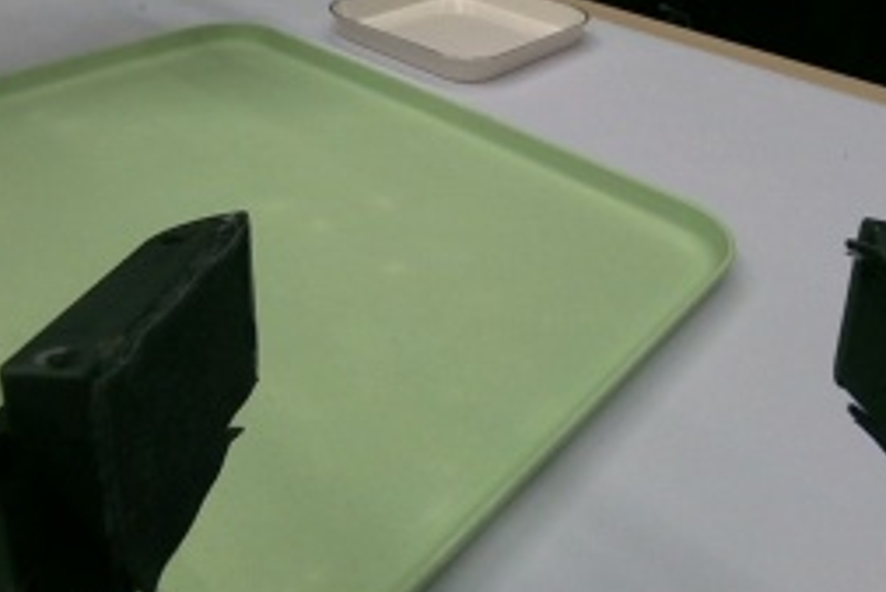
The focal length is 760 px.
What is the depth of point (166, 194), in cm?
35.2
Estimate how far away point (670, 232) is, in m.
0.347
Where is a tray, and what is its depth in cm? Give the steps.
Pixel: (460, 26)
Endpoints: (337, 28), (583, 28)
Apparent size = 583 - 337 = 246 px
Physical size ≈ 17.5 cm
Distance = focal length * physical size / apparent size = 760 * 17.5 / 246 = 54.1 cm
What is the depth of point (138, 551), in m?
0.068
